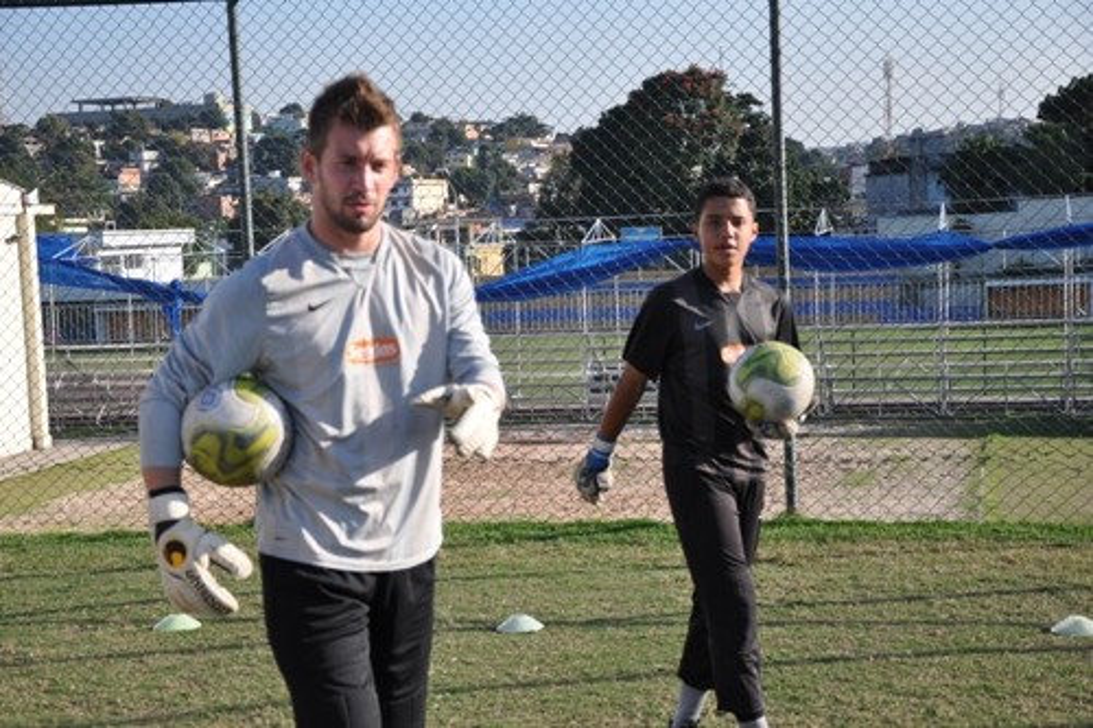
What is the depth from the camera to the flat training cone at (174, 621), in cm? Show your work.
Opposite edges: (153, 626), (201, 626)
Physical span across the view ≈ 22.8 cm
Span in the image = 201 - 153 = 48 px
Focal length ≈ 1540 px
Depth = focal length × physical span / span in the image = 1540 × 22.8 / 48 = 731.5 cm
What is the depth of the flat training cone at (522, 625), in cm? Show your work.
Opposite edges: (496, 626), (544, 626)
Physical span across the view ≈ 21.7 cm
Span in the image = 544 - 496 = 48 px
Depth = focal length × physical span / span in the image = 1540 × 21.7 / 48 = 696.2 cm
